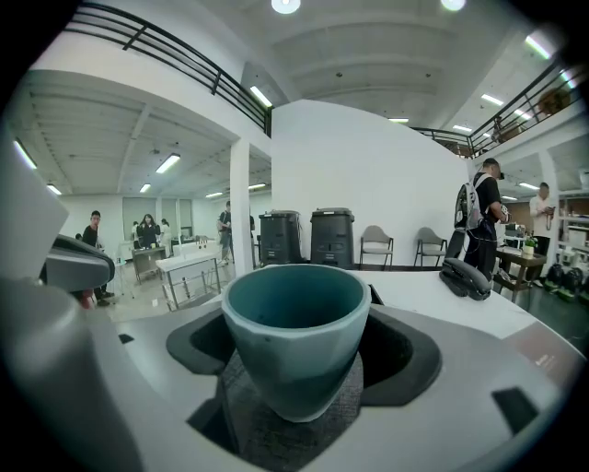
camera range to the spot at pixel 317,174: 95 inches
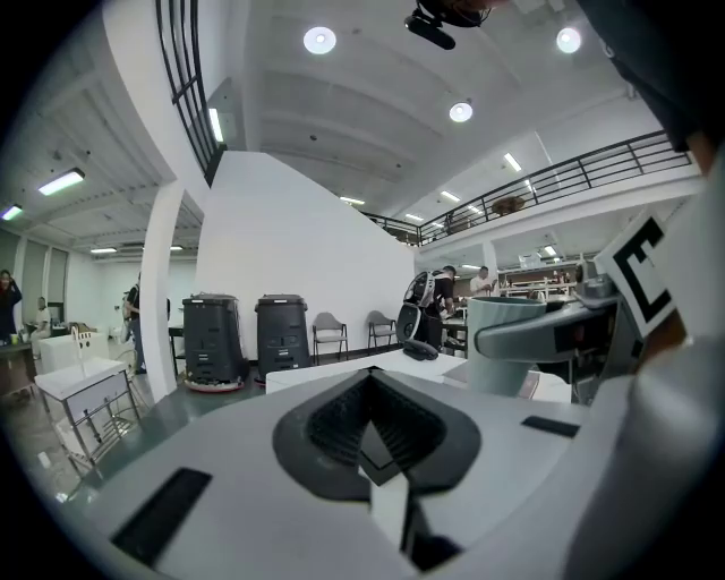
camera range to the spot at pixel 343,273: 114 inches
